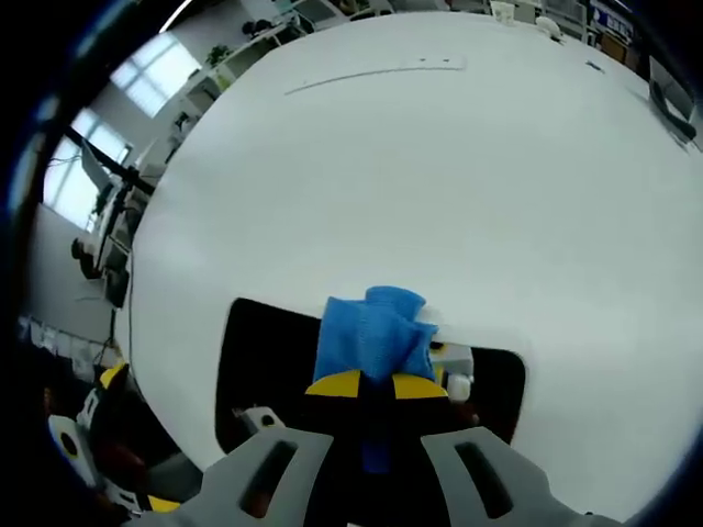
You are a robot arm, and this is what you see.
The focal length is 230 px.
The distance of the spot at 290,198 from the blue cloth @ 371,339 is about 6.2 inches.
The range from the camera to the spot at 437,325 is 5.3 inches.
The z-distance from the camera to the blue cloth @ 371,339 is 4.3 inches.
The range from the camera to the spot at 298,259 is 7.1 inches.
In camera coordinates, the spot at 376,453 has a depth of 3.5 inches.
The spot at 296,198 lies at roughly 7.9 inches from the camera.
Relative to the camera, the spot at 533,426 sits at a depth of 3.6 inches.
